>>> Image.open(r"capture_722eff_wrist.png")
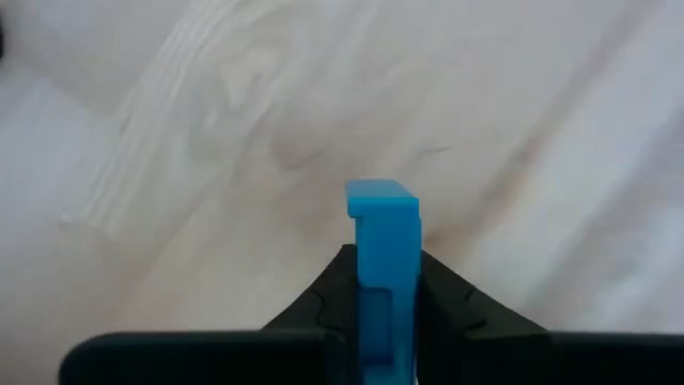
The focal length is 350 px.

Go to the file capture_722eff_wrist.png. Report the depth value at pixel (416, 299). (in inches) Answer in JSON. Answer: {"value_in": 3.2}
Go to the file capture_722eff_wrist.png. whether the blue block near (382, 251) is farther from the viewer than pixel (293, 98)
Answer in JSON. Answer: {"value": false}
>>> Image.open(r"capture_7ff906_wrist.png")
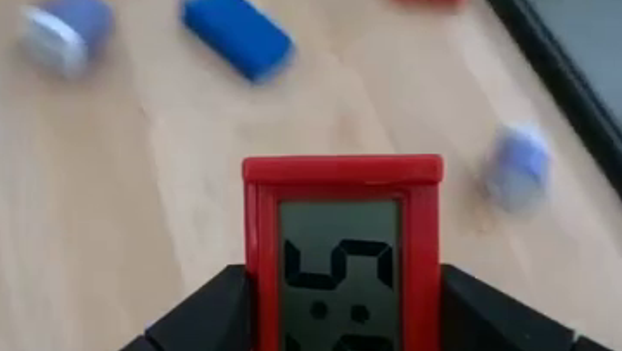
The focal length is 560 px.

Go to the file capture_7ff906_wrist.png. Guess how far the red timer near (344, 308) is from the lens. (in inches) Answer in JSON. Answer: {"value_in": 3.8}
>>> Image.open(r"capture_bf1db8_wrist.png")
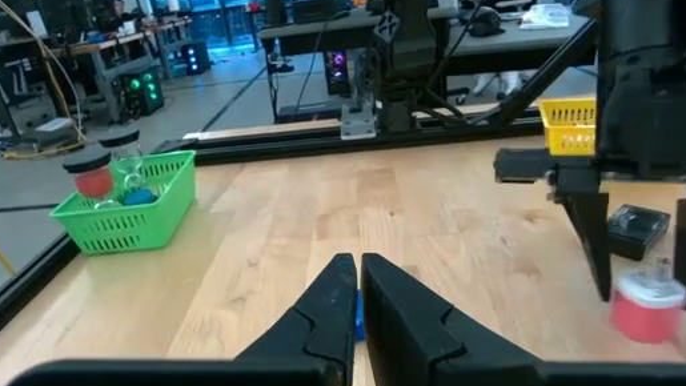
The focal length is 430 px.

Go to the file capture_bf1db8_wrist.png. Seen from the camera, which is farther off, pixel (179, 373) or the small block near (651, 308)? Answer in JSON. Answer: {"value": "small block near (651, 308)"}
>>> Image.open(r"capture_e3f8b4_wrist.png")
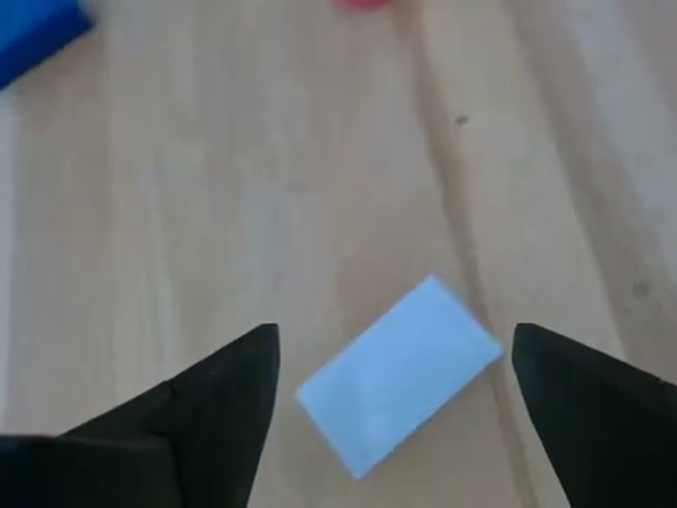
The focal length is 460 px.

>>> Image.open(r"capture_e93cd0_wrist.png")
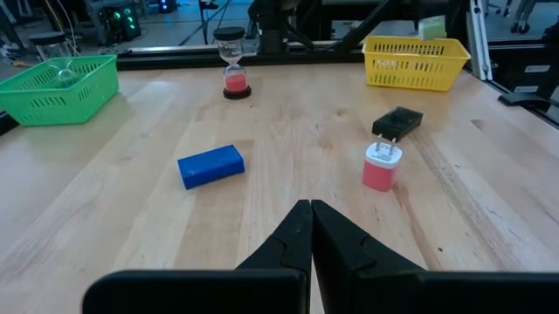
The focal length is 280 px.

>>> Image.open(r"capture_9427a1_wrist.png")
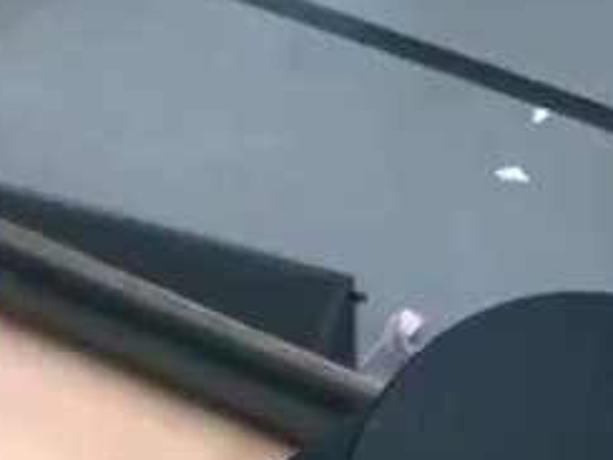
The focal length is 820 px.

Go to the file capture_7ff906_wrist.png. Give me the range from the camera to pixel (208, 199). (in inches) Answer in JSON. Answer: {"value_in": 10.7}
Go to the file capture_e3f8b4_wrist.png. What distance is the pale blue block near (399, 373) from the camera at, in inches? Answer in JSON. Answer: {"value_in": 5.7}
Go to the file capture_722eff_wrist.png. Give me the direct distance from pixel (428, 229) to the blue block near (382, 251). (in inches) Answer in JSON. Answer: {"value_in": 2.8}
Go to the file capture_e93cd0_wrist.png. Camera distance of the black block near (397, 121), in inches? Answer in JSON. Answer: {"value_in": 13.4}
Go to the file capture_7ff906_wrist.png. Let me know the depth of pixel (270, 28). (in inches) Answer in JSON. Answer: {"value_in": 13.0}
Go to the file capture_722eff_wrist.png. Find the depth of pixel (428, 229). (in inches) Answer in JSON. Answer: {"value_in": 5.8}
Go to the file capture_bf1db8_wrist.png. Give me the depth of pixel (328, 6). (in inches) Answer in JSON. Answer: {"value_in": 41.3}
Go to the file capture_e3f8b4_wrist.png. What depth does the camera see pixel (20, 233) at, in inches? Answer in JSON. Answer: {"value_in": 8.1}
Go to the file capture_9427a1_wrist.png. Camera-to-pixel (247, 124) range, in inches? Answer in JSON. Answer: {"value_in": 61.7}
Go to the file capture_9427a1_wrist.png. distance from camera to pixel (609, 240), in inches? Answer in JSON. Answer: {"value_in": 52.7}
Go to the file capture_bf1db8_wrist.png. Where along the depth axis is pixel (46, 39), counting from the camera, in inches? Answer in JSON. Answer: {"value_in": 128.9}
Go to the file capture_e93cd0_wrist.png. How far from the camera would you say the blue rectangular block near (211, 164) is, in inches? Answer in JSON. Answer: {"value_in": 11.2}
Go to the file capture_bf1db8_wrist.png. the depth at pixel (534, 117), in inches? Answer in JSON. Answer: {"value_in": 24.3}
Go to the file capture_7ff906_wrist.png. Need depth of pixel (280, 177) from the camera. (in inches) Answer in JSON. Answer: {"value_in": 3.8}
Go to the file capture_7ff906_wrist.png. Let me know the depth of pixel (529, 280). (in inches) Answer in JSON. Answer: {"value_in": 12.4}
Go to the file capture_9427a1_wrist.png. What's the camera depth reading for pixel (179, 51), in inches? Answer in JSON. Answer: {"value_in": 67.2}
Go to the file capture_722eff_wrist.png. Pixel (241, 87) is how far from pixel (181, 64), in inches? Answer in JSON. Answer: {"value_in": 0.9}
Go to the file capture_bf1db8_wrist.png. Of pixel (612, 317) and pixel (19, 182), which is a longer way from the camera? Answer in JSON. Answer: {"value": "pixel (19, 182)"}
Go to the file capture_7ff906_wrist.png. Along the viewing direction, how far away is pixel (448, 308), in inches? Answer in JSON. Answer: {"value_in": 3.6}
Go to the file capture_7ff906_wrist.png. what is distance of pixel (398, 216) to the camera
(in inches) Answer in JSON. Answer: {"value_in": 3.9}
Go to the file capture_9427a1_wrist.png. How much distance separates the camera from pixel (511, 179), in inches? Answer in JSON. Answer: {"value_in": 56.7}
